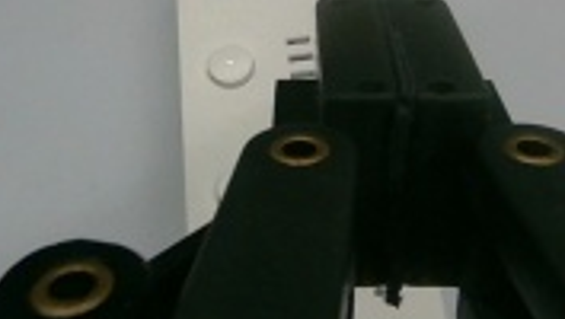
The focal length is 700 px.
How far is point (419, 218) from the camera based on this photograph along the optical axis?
0.294 ft

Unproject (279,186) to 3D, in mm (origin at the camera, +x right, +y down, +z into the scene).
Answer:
(0, 3, 73)

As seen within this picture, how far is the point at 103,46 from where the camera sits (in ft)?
0.876

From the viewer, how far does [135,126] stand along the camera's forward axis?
252 mm

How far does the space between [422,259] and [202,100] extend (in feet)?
0.460

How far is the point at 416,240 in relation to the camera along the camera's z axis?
91mm

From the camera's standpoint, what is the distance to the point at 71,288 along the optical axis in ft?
0.216

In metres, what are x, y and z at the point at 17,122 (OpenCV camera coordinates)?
(-0.095, -0.014, 0.256)

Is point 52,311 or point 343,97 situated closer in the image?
point 52,311

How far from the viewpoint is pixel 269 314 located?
0.190 ft

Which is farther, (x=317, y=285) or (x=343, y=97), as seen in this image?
(x=343, y=97)

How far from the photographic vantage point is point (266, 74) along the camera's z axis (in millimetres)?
221

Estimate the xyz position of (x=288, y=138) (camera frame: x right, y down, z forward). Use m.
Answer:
(0.001, -0.003, 0.081)

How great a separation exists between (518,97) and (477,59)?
0.069 feet

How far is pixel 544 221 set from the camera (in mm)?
67

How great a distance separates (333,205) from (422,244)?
2.5 centimetres

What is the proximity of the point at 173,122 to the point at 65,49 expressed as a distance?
5.6 centimetres

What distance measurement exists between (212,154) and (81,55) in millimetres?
86

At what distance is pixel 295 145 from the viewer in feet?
0.266

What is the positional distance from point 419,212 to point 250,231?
30 millimetres
